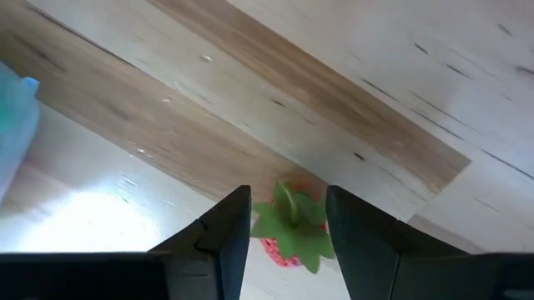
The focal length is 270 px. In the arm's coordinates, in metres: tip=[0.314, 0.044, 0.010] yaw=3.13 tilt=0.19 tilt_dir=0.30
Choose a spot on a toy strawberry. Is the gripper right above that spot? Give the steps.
Toy strawberry: pixel (287, 229)
Where the gripper would land: (298, 173)
Error right in the picture ≈ -0.004 m
Error up in the picture ≈ -0.021 m
Picture right, in the arm's axes = (cos(yaw), sin(yaw)) = (cos(3.13), sin(3.13)) = (-1.000, 0.012)
Picture up, in the arm's axes = (-sin(yaw), cos(yaw)) = (-0.012, -1.000)
Move = error right · picture right + error up · picture up = -0.004 · (-1.000, 0.012) + (-0.021) · (-0.012, -1.000) = (0.004, 0.021) m
New position = tip + move = (0.314, 0.044) + (0.004, 0.021) = (0.318, 0.065) m
Length of the move = √(0.004² + 0.021²) = 0.021 m
Lined up (within 0.02 m)? 0.021 ≥ 0.02, so no
